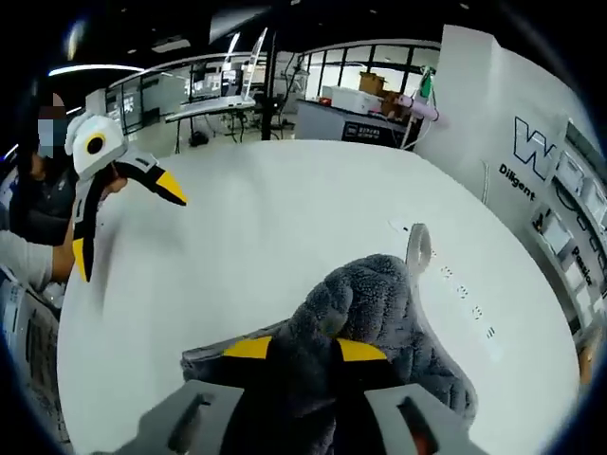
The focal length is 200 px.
> Does the counter at (x=285, y=227) appear closer to the camera than the grey towel at (x=379, y=313) in this picture?
A. No
B. Yes
A
> How far from the camera would you say the spot at (x=320, y=122) is?
A. 3.269 m
B. 5.543 m
C. 1.928 m
C
> The spot at (x=456, y=232) further away than the spot at (x=169, y=290)?
A. No
B. Yes
B
> The spot at (x=339, y=194): how much farther than the spot at (x=215, y=311)?
A. 0.189 m
B. 0.096 m
C. 0.049 m
A
> What is the distance between the camera and the spot at (x=171, y=288)?
A. 0.184 m
B. 0.084 m
C. 0.039 m
D. 0.018 m
A
> Could you check if the spot at (x=205, y=306) is closer to the camera than 0.09 m?
A. Yes
B. No
B
